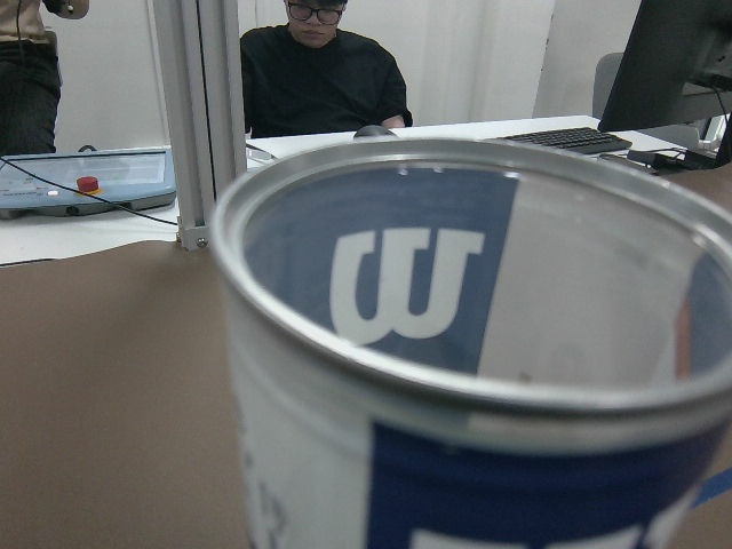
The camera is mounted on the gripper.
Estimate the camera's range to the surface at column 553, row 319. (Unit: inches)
5.9 inches from the camera.
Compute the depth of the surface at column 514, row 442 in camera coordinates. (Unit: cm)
7.5 centimetres, roughly.
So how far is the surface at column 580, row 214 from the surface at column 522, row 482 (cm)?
~8.6 centimetres
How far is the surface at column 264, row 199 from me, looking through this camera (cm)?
Depth: 10.7 centimetres.
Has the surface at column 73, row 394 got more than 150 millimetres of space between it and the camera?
Yes
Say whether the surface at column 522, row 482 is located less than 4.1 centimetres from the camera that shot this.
No
